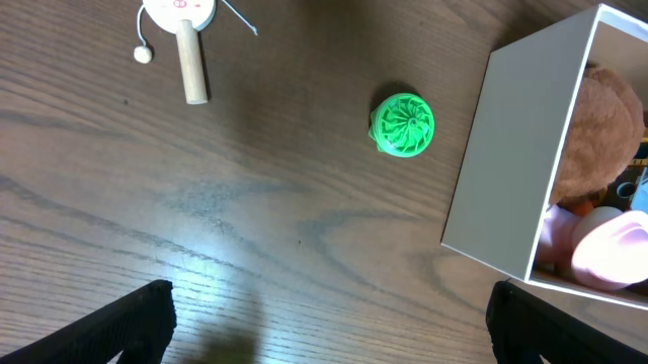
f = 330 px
In the gripper frame, how far must I translate up or down so I'm aligned with the brown plush? (in cm) Tell me briefly.
Roughly 0.5cm up.
How far is the green round toy displaced sideways from the gripper fingers? (in cm) Tell me briefly.
Maybe 6.0cm right.
What lateral offset separates the brown plush from the gripper's fingertips? (in cm) Tell me briefly.
Just about 20.1cm right.
What is the remaining forward travel for the fingers to reach the brown plush? (in cm) Tell me briefly.
15.8cm along the approach axis.
What's the forward offset of the green round toy from the fingertips along the tool axis? (in cm) Tell me briefly.
The green round toy: 18.4cm.
